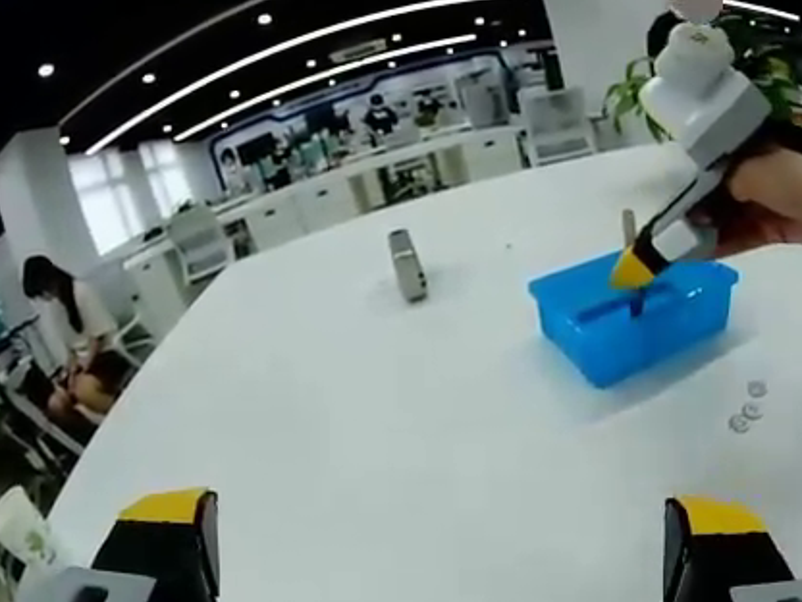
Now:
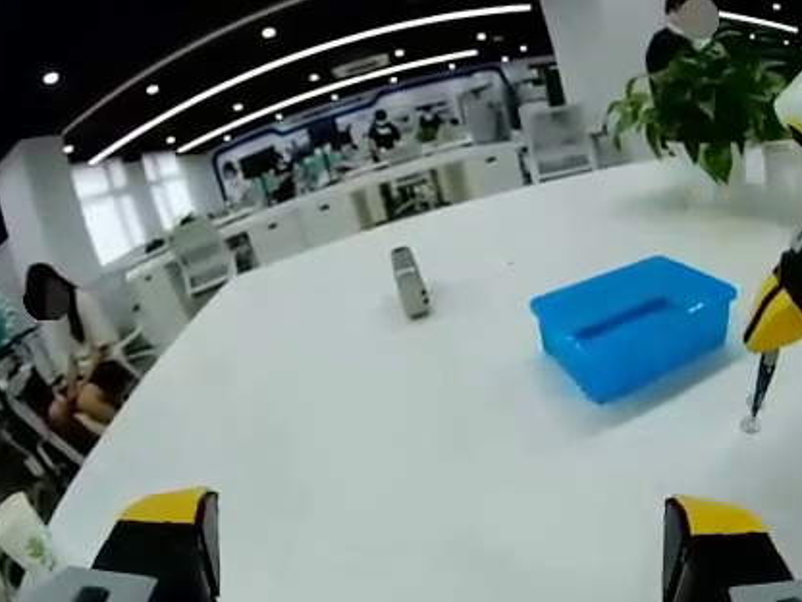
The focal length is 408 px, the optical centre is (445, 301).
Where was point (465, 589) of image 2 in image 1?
[463, 577]
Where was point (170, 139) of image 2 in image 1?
[167, 128]
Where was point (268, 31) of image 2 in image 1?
[264, 18]
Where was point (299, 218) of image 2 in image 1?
[297, 204]
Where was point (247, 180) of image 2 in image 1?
[245, 167]
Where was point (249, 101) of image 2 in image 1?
[246, 88]
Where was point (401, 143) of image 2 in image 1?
[399, 128]
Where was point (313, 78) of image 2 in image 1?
[310, 64]
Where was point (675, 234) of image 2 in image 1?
hidden
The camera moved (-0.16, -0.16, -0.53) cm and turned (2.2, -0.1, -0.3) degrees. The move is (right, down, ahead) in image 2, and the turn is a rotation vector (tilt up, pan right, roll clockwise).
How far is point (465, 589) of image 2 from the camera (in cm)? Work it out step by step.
Same point in image 1: (463, 577)
Lens distortion: too large to triangulate
Depth by eye ≈ 19.2 cm
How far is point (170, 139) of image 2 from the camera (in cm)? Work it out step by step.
Same point in image 1: (167, 128)
Lens distortion: too large to triangulate
Depth by eye ≈ 455.3 cm
